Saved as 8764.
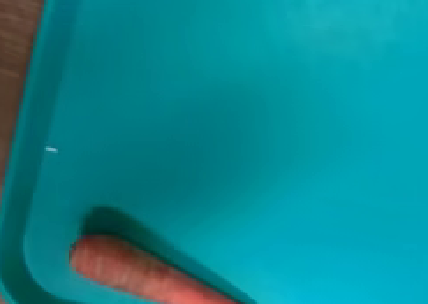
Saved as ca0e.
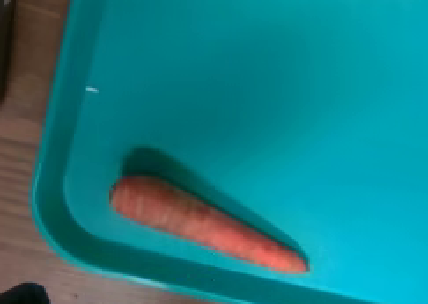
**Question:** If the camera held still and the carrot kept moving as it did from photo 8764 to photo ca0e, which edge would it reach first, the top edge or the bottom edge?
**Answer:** The top edge.

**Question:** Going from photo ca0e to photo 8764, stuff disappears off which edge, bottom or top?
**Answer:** Bottom.

